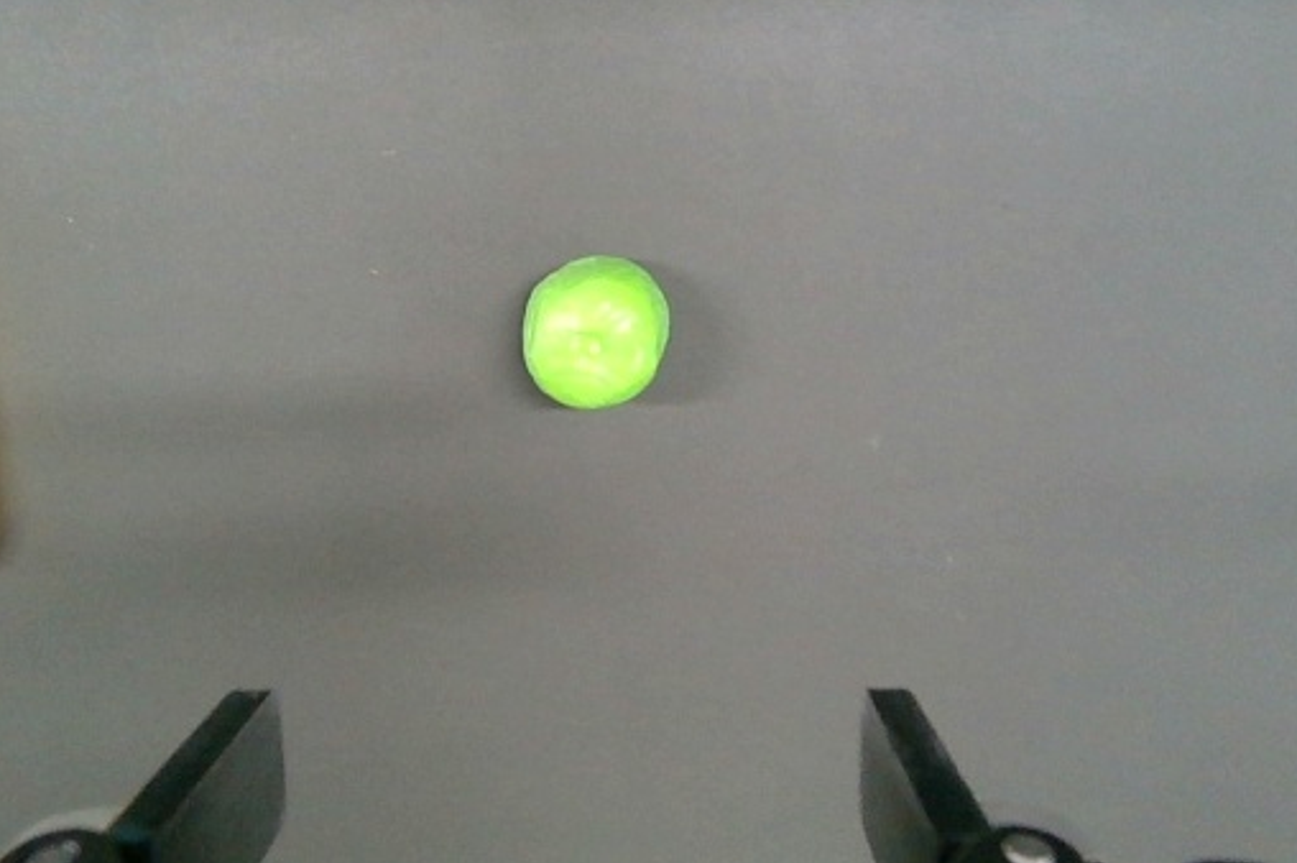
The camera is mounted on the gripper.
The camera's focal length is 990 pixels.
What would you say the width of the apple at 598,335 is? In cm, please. 7.3 cm
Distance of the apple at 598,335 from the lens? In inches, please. 18.6 in
